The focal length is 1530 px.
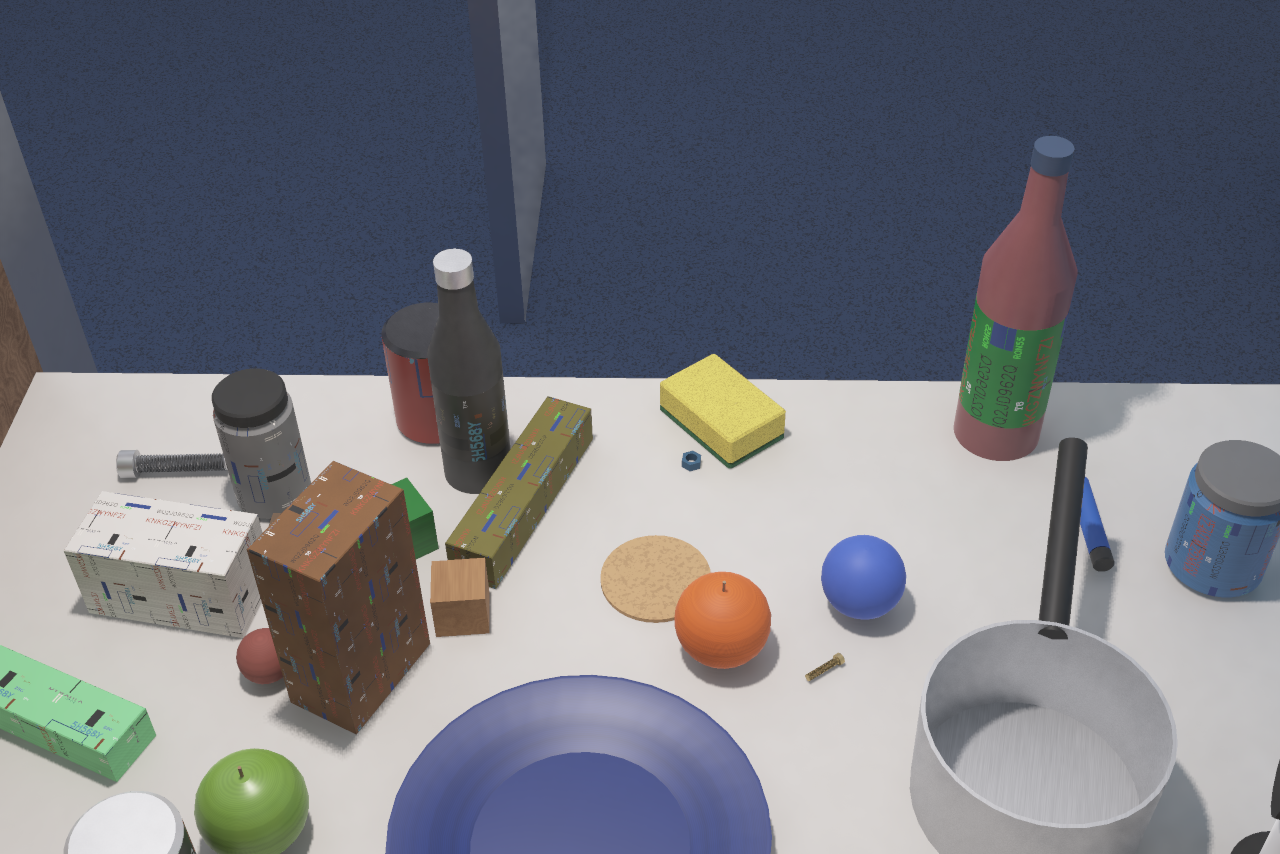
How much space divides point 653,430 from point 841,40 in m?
2.386

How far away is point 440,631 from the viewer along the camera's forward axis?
1207 millimetres

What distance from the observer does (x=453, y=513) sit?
4.293 feet

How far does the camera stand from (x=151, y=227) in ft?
10.007

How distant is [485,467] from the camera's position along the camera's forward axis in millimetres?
1305

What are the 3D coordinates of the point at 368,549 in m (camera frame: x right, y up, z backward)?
(-0.190, -0.086, -1.068)

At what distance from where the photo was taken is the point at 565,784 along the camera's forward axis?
110.7cm

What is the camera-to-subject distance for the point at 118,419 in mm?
1400

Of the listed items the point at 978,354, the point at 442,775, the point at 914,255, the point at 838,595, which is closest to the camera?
the point at 442,775

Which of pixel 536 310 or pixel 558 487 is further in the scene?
pixel 536 310

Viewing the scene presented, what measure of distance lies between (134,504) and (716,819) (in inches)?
20.59

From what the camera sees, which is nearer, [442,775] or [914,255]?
[442,775]

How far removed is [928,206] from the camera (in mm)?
3064

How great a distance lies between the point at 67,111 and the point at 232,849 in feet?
8.924

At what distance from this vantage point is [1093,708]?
112.2 centimetres

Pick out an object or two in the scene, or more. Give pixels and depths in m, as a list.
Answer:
- nut (689, 457): 1.348 m
- bolt (826, 666): 1.177 m

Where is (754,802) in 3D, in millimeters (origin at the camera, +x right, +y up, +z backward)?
(81, -264, -1074)

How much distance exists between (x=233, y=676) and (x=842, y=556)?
482 mm
